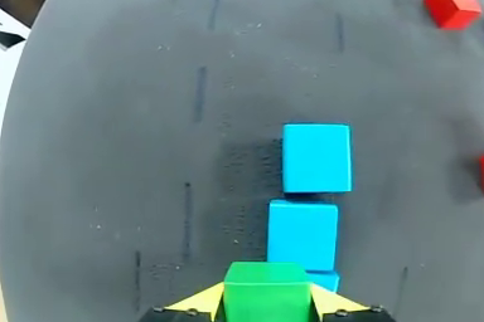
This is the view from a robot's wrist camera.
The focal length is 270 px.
Scanning the photo from top to bottom, do you reach the green cube at 267,294 after the blue cube at 318,165?
=> yes
Scanning this photo from top to bottom, which of the green cube at 267,294 or the blue cube at 318,165 do you reach last?
=> the green cube
Is a left pan the correct fix for the blue cube at 318,165 being off-centre?
=> no
